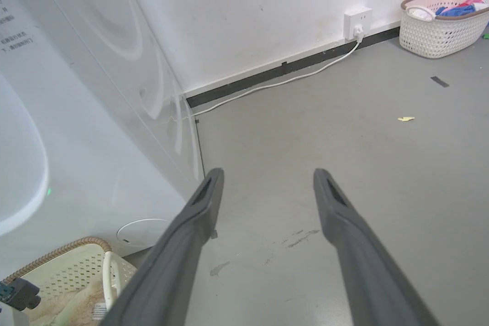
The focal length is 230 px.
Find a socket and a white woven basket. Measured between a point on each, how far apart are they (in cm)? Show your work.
Socket: at (357, 20), depth ≈ 84.0 cm
White woven basket: at (442, 38), depth ≈ 75.0 cm
Offset in the image plane ≈ 28.3 cm
Depth offset = 84.0 − 75.0 = 9.0 cm
Distance = √(offset in the image plane² + depth offset²) = √(28.3² + 9.0²) = 29.7 cm
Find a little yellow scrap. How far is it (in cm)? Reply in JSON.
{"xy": [406, 119], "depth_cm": 68.0}
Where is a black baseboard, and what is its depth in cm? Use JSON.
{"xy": [291, 67], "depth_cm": 91.0}
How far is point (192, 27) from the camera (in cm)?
75.8
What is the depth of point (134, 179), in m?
0.37
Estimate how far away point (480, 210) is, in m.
0.48
